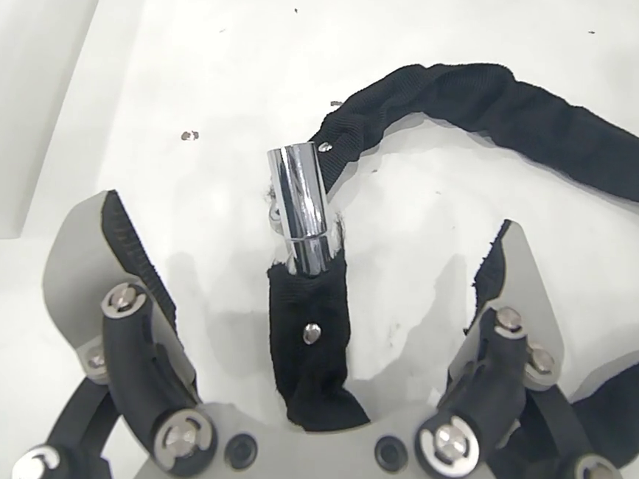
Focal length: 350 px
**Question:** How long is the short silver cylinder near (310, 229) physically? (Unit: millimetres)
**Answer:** 46

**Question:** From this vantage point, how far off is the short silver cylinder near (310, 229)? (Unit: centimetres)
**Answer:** 12.3

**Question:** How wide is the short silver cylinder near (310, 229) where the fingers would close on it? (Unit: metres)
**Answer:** 0.017

